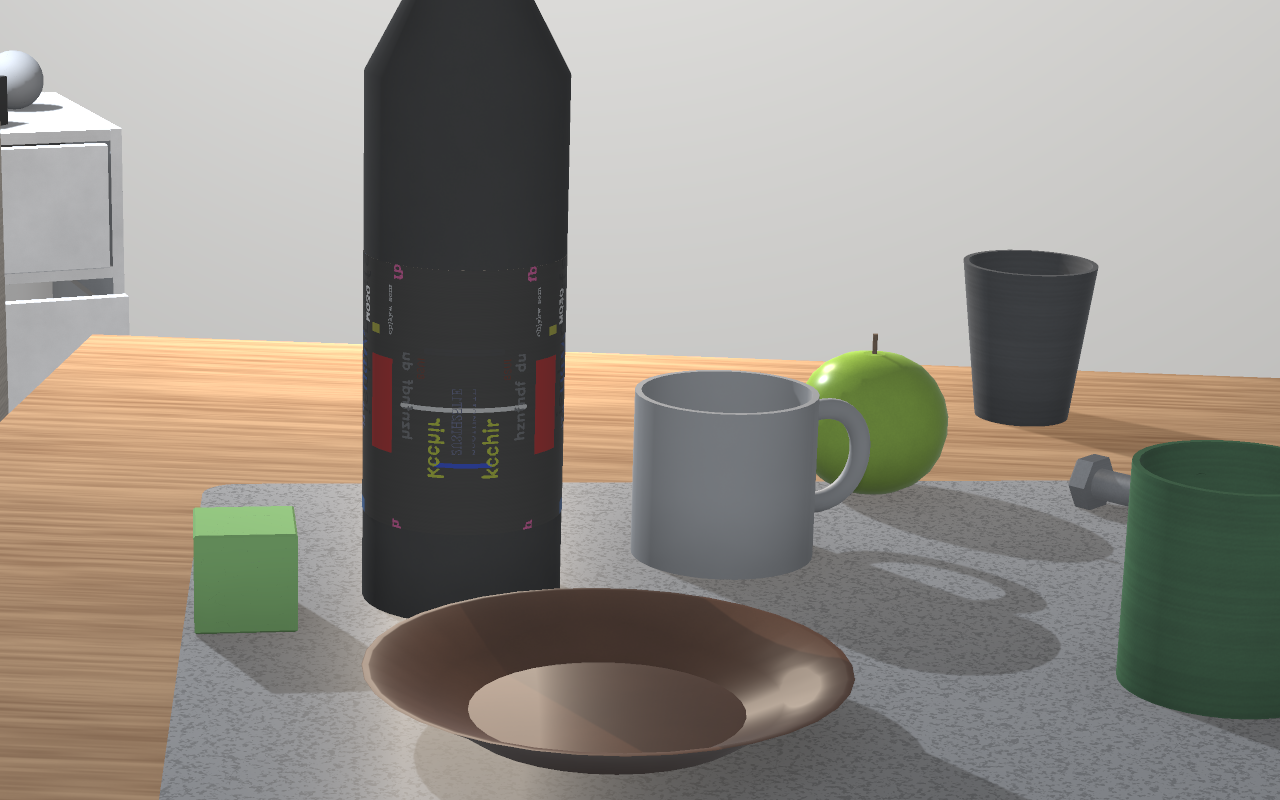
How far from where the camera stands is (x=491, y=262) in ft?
3.741

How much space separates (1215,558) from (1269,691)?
0.197ft

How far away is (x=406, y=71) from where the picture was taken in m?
1.128

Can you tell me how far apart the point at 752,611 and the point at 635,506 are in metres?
0.150

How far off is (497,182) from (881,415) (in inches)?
11.77

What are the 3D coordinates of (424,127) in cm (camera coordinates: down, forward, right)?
(-11.2, 112.7, -8.9)

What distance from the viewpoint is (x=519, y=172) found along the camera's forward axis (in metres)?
1.136

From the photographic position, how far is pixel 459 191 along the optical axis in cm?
113.1

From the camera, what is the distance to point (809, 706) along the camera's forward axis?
1.045 m

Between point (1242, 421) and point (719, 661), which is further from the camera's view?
point (1242, 421)

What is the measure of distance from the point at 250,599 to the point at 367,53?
3888 mm

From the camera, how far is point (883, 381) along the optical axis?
1358 millimetres

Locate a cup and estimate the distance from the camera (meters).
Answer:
(1026, 332), 1.517 meters

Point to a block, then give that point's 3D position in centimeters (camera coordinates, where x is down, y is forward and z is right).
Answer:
[245,569], at (7.1, 115.0, -16.6)

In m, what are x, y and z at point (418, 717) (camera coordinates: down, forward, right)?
(0.117, 1.005, -0.081)

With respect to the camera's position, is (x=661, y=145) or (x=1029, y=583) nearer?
(x=1029, y=583)

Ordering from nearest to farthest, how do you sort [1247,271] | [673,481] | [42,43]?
[673,481] < [1247,271] < [42,43]

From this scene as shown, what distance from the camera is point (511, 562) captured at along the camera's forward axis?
3.863 ft

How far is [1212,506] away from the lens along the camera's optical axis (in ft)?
3.523
